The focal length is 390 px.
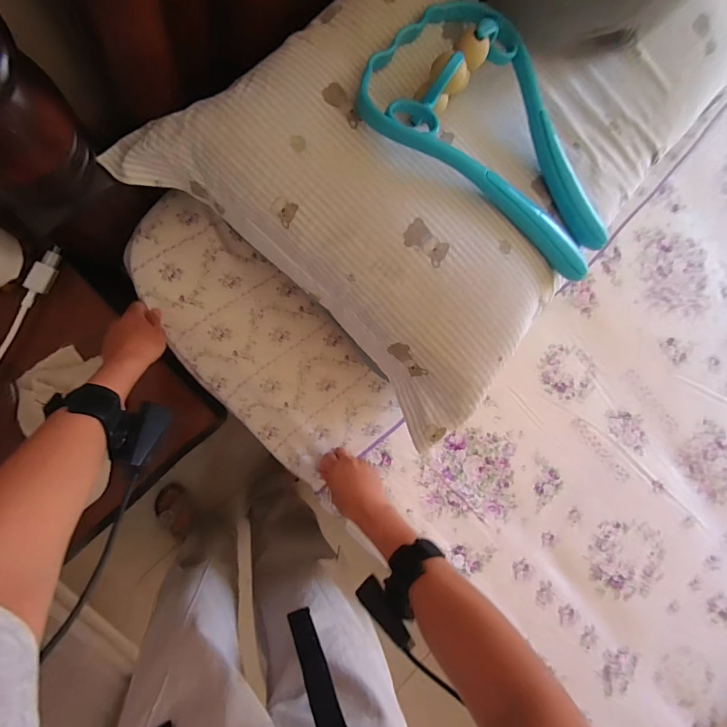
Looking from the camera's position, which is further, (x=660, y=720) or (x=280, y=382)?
(x=660, y=720)

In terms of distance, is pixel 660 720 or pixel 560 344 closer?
pixel 560 344

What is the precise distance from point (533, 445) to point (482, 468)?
106 millimetres

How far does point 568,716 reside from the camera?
0.281 metres

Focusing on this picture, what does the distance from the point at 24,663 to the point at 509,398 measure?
64.9 cm

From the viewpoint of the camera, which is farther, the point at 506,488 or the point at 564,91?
the point at 506,488

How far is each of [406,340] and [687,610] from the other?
0.858 m

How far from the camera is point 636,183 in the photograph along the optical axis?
51.4cm

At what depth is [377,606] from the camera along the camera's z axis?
1.382 feet

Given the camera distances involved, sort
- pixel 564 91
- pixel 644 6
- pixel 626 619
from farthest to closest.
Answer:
pixel 626 619, pixel 564 91, pixel 644 6

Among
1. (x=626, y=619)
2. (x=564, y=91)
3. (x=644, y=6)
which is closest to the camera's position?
(x=644, y=6)

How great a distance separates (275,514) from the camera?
877 millimetres

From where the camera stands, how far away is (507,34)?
1.305 feet

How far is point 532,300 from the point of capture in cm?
43.7

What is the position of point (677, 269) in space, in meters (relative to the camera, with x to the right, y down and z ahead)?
(0.613, -0.186, 0.796)

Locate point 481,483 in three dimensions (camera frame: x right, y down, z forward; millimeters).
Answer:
(196, 200, 679)

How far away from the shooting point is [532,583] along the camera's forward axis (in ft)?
2.334

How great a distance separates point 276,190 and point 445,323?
213 mm

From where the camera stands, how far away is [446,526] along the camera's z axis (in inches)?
25.86

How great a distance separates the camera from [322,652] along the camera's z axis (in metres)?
0.506

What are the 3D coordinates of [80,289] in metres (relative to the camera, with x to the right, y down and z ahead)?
(-0.391, -0.103, 0.521)

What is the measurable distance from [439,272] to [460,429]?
0.348 metres

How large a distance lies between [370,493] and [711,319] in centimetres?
81.7
